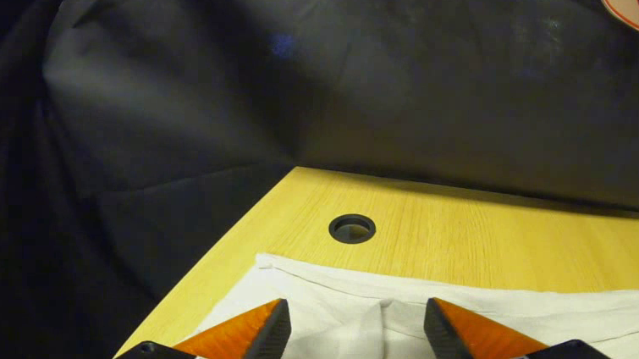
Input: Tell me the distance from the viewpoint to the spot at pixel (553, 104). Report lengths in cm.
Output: It's roughly 22.0 centimetres from the lens.
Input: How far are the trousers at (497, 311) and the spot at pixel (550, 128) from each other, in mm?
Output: They're about 254 millimetres apart.
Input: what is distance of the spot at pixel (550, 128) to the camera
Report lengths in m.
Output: 0.237 metres.
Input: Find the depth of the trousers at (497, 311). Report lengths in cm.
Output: Maybe 16.1 centimetres.
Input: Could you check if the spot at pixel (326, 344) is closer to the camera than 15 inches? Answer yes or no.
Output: yes
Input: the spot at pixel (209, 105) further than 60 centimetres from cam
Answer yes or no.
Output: no
